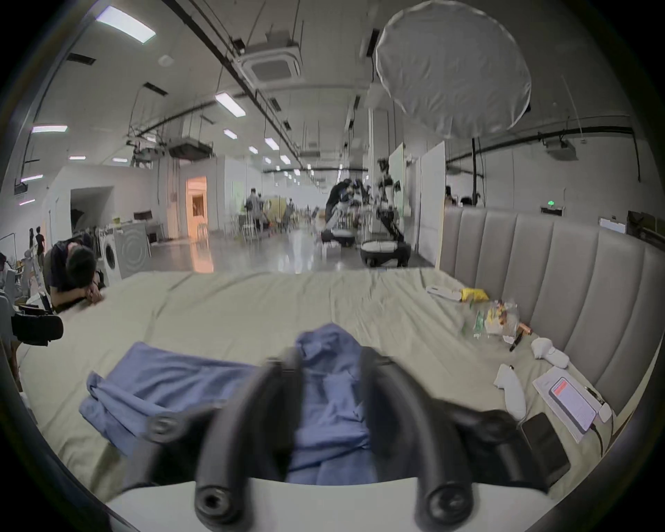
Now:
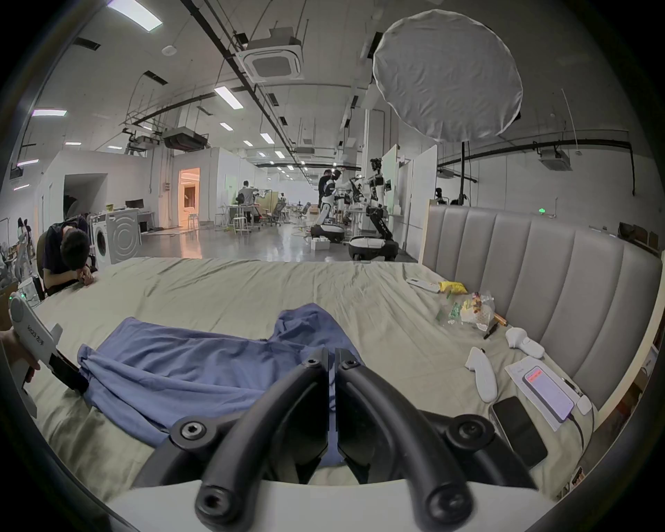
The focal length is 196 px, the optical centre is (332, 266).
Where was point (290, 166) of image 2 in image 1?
[296, 171]
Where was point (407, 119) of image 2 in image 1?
[415, 116]
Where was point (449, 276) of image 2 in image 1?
[469, 282]
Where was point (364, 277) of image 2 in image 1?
[382, 288]
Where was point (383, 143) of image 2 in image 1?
[389, 143]
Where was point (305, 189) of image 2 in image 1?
[312, 193]
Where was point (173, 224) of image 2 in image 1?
[182, 234]
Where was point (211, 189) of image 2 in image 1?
[218, 198]
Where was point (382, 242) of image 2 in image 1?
[395, 245]
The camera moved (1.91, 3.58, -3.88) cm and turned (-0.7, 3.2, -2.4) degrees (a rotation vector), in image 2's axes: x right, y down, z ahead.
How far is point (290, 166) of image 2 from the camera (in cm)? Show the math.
Same point in image 1: (296, 171)
Lens distortion: too large to triangulate
Depth by eye ~ 663.1 cm
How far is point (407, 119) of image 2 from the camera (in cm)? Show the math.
Same point in image 1: (415, 116)
Lens distortion: too large to triangulate
Depth by eye ~ 92.0 cm
